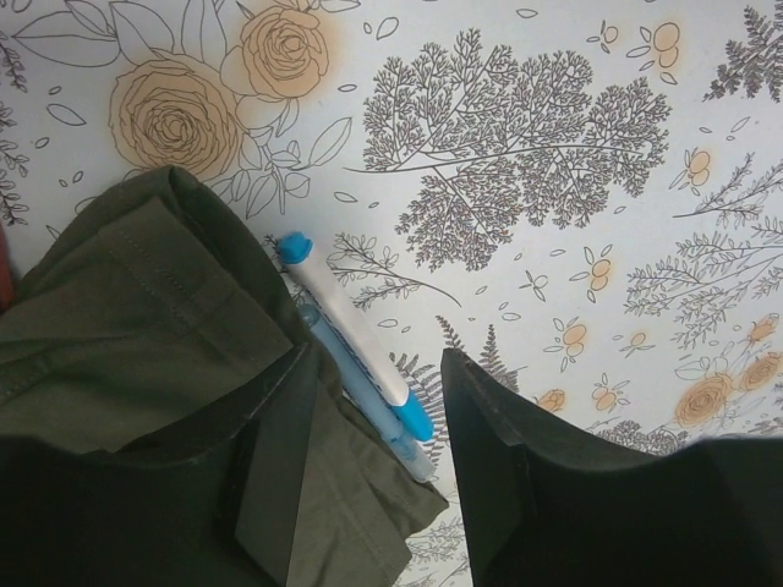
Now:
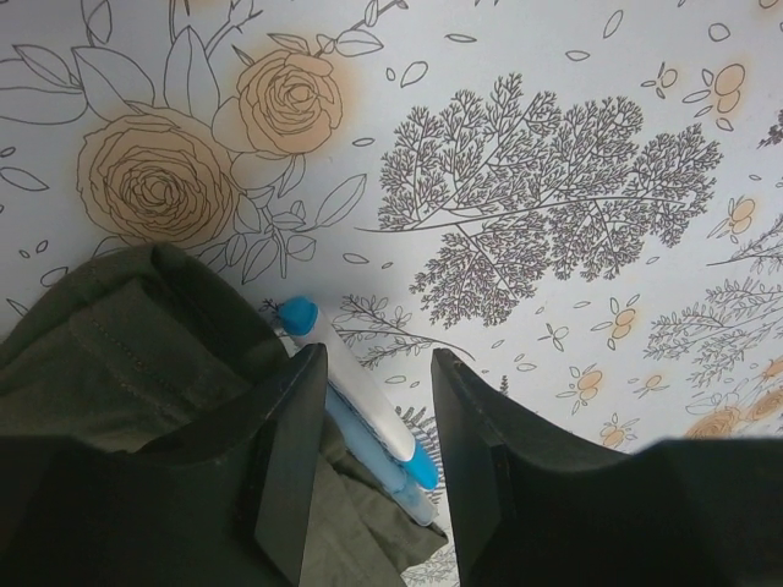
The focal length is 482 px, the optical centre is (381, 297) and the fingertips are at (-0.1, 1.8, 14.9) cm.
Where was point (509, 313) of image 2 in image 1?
[489, 258]
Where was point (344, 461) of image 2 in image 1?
[343, 404]
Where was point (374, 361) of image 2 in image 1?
[367, 302]
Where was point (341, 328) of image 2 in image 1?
[335, 266]
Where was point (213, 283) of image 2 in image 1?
[221, 209]
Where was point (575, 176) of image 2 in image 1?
[537, 124]
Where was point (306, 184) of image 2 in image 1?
[300, 125]
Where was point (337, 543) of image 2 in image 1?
[337, 490]
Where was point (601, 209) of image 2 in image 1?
[564, 157]
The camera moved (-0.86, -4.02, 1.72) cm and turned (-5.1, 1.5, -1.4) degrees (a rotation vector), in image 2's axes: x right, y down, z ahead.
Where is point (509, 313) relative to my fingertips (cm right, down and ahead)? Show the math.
In image 1: (489, 258)
Lens distortion: small
Without the rotation = (489, 258) rotated by (5.1, -1.5, 1.4) degrees = (478, 217)
Parallax in y = 217 - 313 = -96 px
Pixels from centre = 217 - 297 = -80 px
Depth = (focal length × move down - pixels from centre × move ahead) / parallax = (482 × (-4.02) - (-80) × 1.72) / (-96) = (-1937.64 - (-137.6)) / (-96) = -1800.04 / (-96) = 18.8 cm
Right of the camera = (x - centre x) × depth / focal length = (509 - 381) × 18.8 / 482 = 5.0 cm
Down from the camera = (y - centre y) × depth / focal length = (313 - 297) × 18.8 / 482 = 0.6 cm
Offset = (right, down, depth) - fingertips = (5.0, 0.6, 18.8) - (-0.1, 1.8, 14.9) = (5.1, -1.2, 3.9) cm
Would the fingertips close on that exact spot? no
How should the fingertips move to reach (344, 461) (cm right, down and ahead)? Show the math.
In image 1: (343, 404)
Lens distortion: small
Without the rotation = (343, 404) rotated by (5.1, -1.5, 1.4) degrees = (329, 359)
Parallax in y = 359 - 461 = -102 px
Pixels from centre = 359 - 297 = 62 px
Depth = (focal length × move down - pixels from centre × move ahead) / parallax = (482 × (-4.02) - 62 × 1.72) / (-102) = (-1937.64 - 106.64) / (-102) = -2044.28 / (-102) = 20.0 cm
Right of the camera = (x - centre x) × depth / focal length = (344 - 381) × 20.0 / 482 = -1.5 cm
Down from the camera = (y - centre y) × depth / focal length = (461 - 297) × 20.0 / 482 = 6.8 cm
Offset = (right, down, depth) - fingertips = (-1.5, 6.8, 20.0) - (-0.1, 1.8, 14.9) = (-1.4, 5.0, 5.1) cm
Would the fingertips close on that exact spot? no
